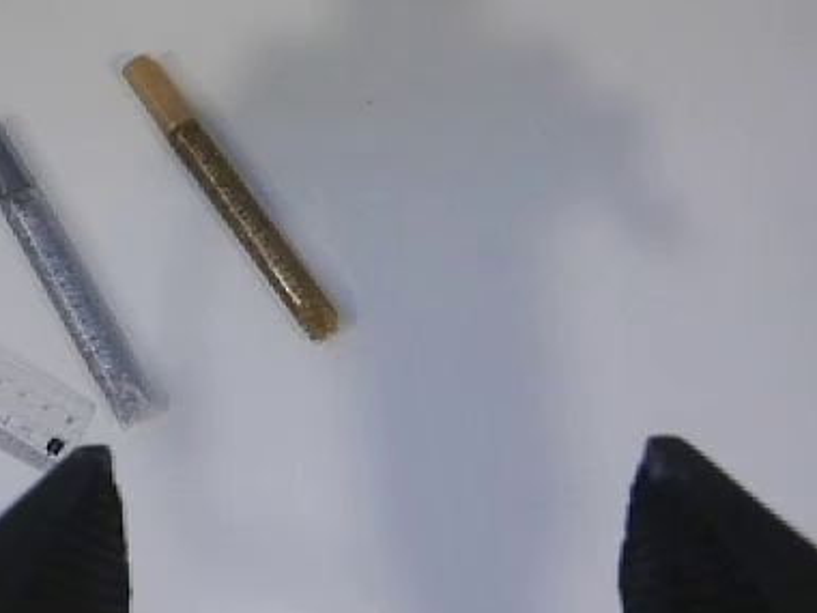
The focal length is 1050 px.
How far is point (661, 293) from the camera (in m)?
0.404
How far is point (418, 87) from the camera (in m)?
0.414
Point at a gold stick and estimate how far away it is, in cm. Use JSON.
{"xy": [231, 198], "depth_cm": 39.7}
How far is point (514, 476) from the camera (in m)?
0.396
